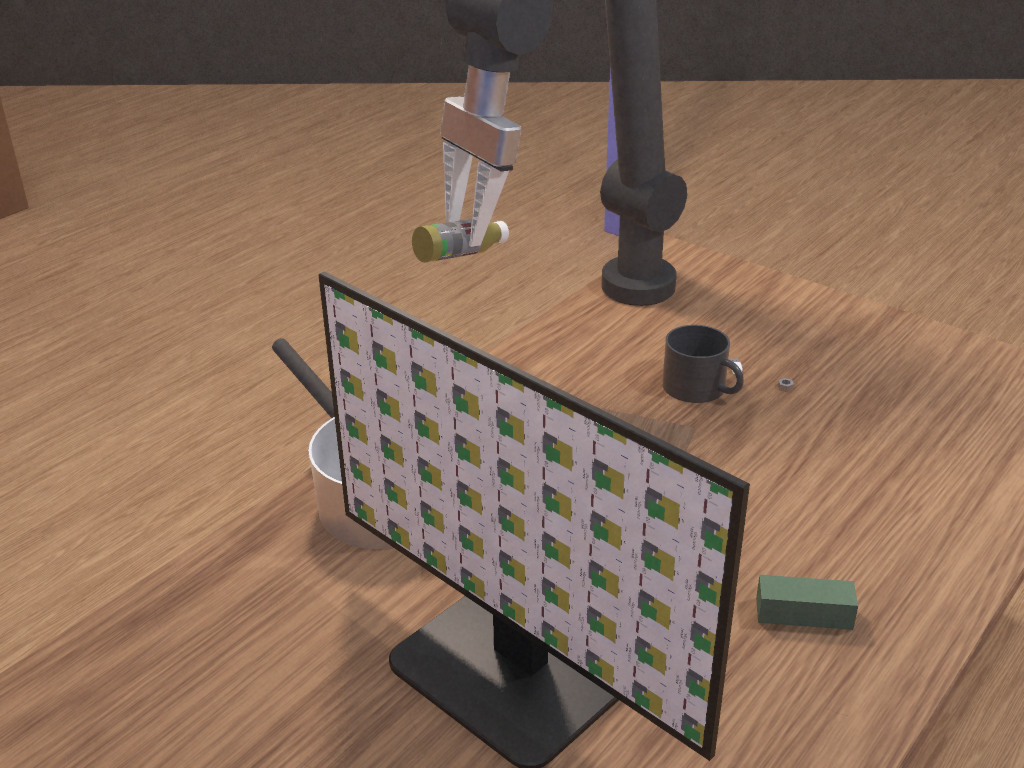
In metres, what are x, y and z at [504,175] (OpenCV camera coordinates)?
(-0.010, -0.274, 1.550)

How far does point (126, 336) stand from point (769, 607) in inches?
87.27

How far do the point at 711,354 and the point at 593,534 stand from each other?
2.378ft

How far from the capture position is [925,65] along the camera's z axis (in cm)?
460.6

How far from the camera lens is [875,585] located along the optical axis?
134.8 centimetres

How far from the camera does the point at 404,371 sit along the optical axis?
3.732 ft

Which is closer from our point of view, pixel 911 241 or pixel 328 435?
pixel 328 435

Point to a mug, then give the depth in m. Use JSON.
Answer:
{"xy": [698, 371], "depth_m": 1.629}

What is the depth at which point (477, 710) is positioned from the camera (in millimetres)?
1188

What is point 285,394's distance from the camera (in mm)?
2825

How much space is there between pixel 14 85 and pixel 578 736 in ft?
14.236

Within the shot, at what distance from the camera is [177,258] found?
342.2 cm

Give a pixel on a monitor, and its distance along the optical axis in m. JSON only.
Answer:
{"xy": [533, 537], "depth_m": 1.101}

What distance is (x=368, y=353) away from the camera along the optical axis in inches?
46.02

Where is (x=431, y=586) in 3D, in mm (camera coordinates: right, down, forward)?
(-92, 233, 1354)

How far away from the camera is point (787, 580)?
51.33 inches

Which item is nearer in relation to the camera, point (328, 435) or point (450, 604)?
point (450, 604)

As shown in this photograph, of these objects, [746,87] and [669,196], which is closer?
[669,196]

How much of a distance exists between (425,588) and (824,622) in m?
0.446
